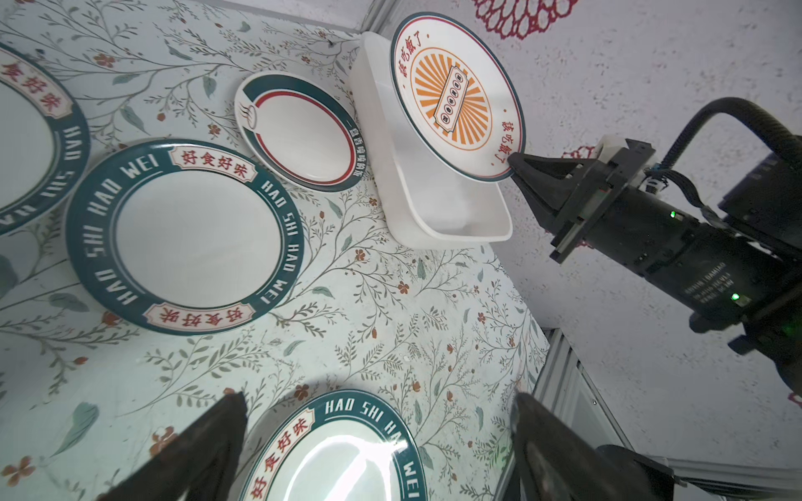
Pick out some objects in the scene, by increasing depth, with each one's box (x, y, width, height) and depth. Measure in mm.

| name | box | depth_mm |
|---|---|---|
| green-rimmed white plate | [65, 139, 239, 196] | 248 |
| green-rimmed white plate | [239, 390, 188, 111] | 272 |
| green-rimmed white plate | [235, 71, 132, 121] | 380 |

